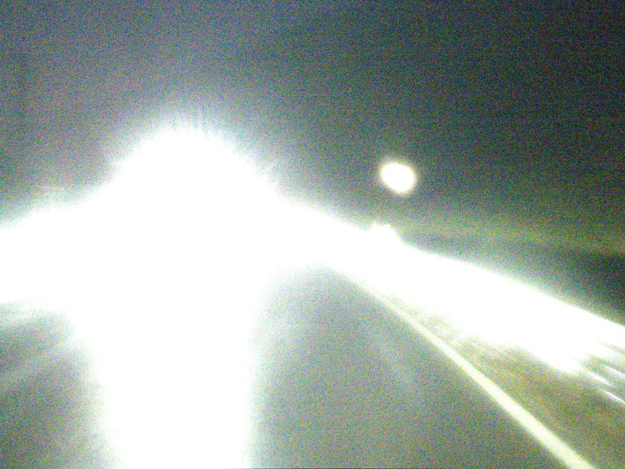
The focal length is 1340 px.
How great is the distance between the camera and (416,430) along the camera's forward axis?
31.1 ft

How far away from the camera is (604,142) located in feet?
129

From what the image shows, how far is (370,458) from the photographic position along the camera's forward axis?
8.46 meters

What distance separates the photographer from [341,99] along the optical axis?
39.8m

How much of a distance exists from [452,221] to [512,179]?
3887 millimetres

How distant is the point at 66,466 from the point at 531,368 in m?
5.68

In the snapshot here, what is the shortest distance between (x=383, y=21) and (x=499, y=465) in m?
32.3

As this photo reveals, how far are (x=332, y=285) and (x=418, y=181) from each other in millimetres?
4013

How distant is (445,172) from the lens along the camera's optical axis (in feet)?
130

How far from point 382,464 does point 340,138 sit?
31799 mm

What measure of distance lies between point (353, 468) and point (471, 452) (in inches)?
35.8

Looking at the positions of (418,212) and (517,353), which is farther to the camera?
(418,212)

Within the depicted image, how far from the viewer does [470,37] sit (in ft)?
129

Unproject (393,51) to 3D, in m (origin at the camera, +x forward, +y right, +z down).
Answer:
(39.57, 2.41, -5.40)

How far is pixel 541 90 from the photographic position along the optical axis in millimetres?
74420

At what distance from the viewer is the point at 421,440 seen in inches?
355

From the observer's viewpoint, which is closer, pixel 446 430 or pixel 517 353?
pixel 446 430

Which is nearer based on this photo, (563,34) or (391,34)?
(391,34)

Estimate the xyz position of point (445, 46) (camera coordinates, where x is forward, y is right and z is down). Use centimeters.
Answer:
(3944, 393, -551)

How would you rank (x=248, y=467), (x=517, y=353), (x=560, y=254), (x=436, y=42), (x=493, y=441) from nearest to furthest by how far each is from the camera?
1. (x=248, y=467)
2. (x=493, y=441)
3. (x=517, y=353)
4. (x=560, y=254)
5. (x=436, y=42)

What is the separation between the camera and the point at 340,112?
39837 millimetres

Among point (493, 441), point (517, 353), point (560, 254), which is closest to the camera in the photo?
point (493, 441)

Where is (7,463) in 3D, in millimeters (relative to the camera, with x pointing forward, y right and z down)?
(8102, -1836, 1371)
